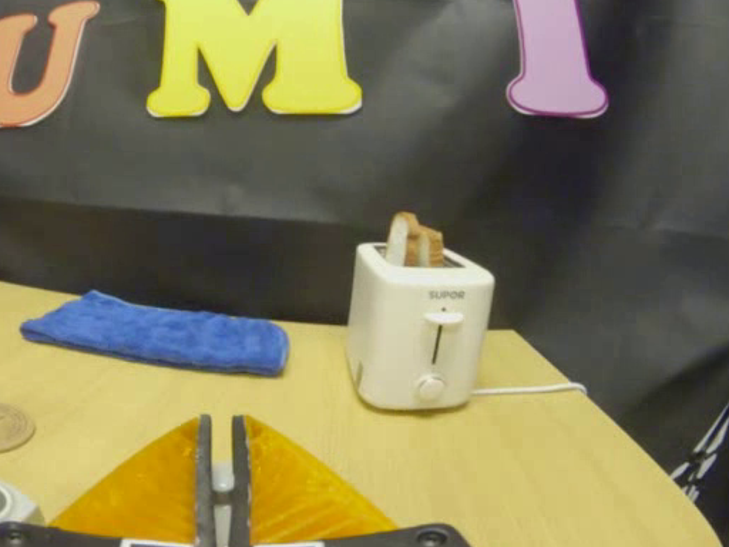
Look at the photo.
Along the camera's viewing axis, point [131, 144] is 64.5 centimeters out.
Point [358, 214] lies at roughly 64.7 centimeters from the camera.
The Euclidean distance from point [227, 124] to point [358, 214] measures 25.5 centimeters.
